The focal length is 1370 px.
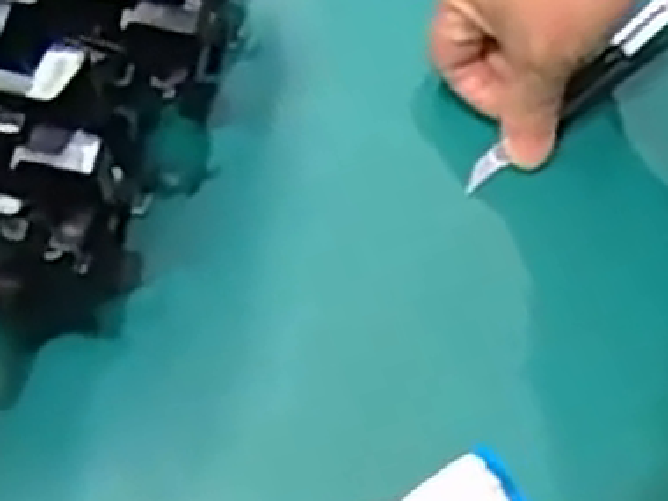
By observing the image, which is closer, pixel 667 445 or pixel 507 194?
pixel 667 445

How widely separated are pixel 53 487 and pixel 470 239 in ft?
0.705

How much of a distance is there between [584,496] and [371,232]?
146 mm

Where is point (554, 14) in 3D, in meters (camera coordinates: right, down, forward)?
(0.091, -0.099, 0.584)

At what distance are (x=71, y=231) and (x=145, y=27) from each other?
0.086 meters

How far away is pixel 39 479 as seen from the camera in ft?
1.833

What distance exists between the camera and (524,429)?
1.908 feet

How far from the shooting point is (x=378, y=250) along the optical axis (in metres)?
0.623

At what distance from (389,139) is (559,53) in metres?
0.096

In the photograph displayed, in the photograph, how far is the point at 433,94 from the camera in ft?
2.178

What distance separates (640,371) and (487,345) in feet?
0.207

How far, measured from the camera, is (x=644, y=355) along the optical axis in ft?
1.989

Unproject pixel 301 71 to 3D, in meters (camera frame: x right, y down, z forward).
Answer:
(-0.016, -0.088, 0.674)

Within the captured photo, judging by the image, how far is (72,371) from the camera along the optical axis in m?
0.583

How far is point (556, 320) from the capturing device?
0.613m

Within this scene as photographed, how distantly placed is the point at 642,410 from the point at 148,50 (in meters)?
0.251

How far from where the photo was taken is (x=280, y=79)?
66.5 cm

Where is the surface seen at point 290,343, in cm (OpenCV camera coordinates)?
(-1.9, 4.0, 59.8)

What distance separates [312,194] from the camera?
633mm
